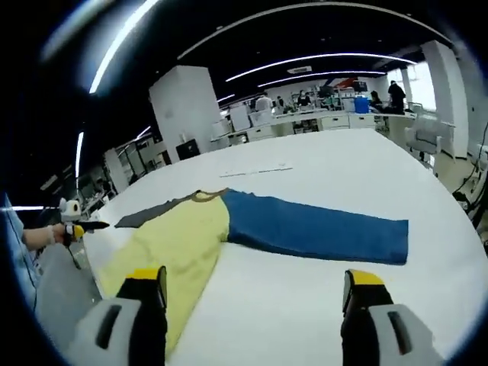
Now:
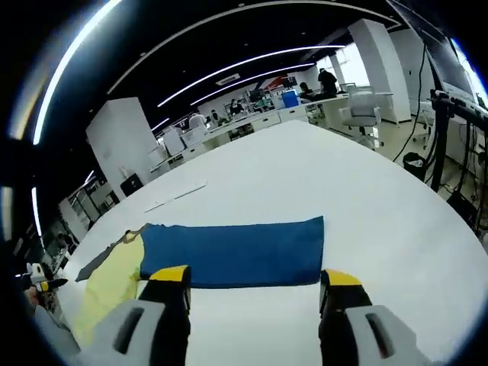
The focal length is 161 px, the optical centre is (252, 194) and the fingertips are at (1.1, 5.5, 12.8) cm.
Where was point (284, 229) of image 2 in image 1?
[380, 222]
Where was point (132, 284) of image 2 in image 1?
[215, 244]
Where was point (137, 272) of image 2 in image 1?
[224, 233]
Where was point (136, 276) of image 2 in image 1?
[221, 237]
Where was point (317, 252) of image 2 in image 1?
[404, 246]
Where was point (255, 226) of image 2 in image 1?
[355, 214]
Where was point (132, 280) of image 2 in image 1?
[215, 240]
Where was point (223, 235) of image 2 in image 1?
[323, 216]
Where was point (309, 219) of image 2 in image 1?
[399, 220]
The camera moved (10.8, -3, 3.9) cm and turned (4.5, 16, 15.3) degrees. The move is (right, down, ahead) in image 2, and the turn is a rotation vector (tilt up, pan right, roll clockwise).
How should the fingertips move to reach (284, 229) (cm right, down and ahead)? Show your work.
In image 1: (380, 222)
Lens distortion: too large to triangulate
Depth ≈ 20.3 cm
Right of the camera ≈ 4.2 cm
Down from the camera ≈ 4.5 cm
Offset = (right, down, depth) - fingertips = (4.2, 4.5, 20.3) - (1.1, 5.5, 12.8) = (3.1, -1.0, 7.5) cm
Is that point where the fingertips would close? no
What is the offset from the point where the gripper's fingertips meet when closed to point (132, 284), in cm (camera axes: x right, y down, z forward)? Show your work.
In image 1: (215, 244)
Lens distortion: too large to triangulate
Depth ≈ 19.2 cm
Right of the camera ≈ -21.3 cm
Down from the camera ≈ 16.1 cm
Offset = (right, down, depth) - fingertips = (-21.3, 16.1, 19.2) - (1.1, 5.5, 12.8) = (-22.4, 10.6, 6.4) cm
Is that point where the fingertips would close? no
